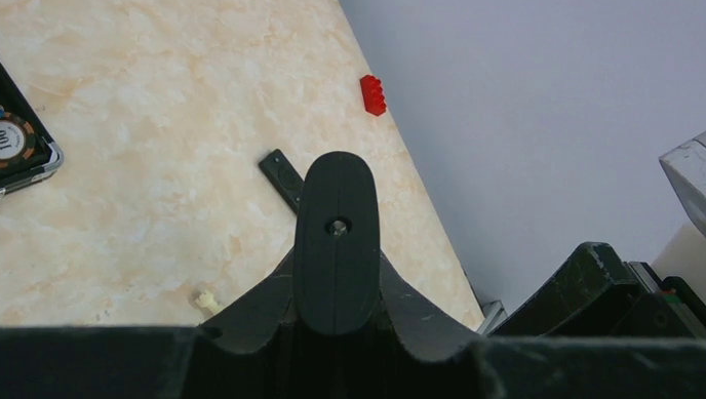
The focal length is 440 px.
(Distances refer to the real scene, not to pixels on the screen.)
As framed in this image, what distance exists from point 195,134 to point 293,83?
201 mm

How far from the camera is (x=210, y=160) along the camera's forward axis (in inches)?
18.04

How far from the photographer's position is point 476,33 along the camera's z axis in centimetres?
74.2

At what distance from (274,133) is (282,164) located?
51 millimetres

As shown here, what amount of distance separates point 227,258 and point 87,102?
0.619 feet

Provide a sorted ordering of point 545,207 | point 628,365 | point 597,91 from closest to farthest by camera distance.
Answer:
point 628,365 → point 597,91 → point 545,207

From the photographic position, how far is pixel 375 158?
69.8 centimetres

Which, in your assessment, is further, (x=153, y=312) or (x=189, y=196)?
(x=189, y=196)

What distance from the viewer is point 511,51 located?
71.9 cm

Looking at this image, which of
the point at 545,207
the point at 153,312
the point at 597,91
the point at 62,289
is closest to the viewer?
the point at 62,289

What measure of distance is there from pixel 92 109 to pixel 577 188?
67.5 centimetres

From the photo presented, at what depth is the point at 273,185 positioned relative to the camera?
0.510m

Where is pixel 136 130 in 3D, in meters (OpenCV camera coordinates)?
(-0.203, -0.064, 0.406)

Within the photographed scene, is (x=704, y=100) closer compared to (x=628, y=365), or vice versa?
(x=628, y=365)

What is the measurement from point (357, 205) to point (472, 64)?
740 mm

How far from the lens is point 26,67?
0.349 metres

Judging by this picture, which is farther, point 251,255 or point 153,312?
point 251,255

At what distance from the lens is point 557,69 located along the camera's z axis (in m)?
0.689

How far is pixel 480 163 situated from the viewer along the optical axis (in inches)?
31.02

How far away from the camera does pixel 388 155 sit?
2.410ft

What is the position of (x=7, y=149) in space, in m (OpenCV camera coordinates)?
(-0.244, -0.035, 0.300)

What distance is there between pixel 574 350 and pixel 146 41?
50.7 centimetres

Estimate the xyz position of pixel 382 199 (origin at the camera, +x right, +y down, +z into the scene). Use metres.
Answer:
(0.043, 0.000, 0.673)
